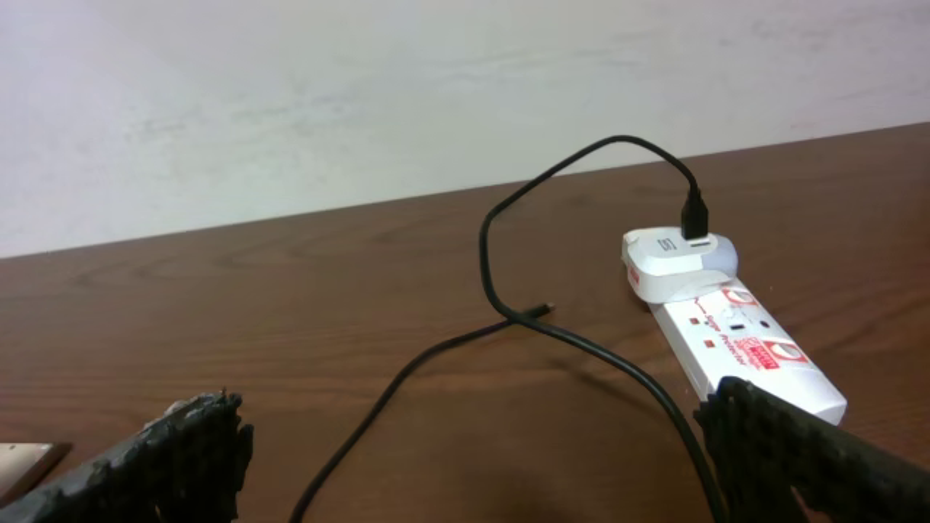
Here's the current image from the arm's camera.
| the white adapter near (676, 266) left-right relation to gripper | Right |
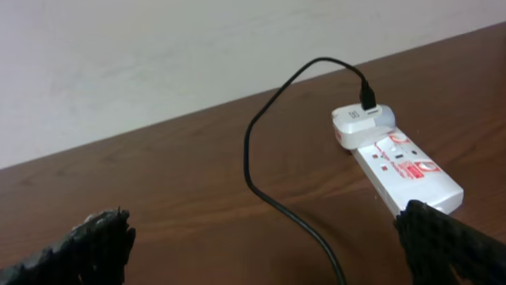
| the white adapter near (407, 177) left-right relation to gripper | Right |
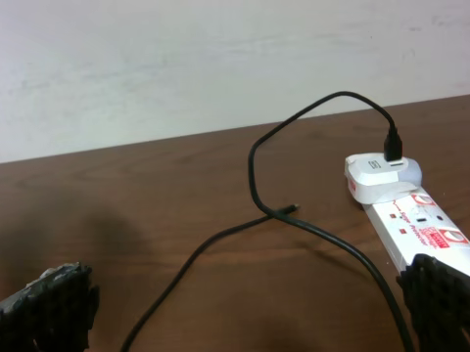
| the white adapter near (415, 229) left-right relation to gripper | Right |
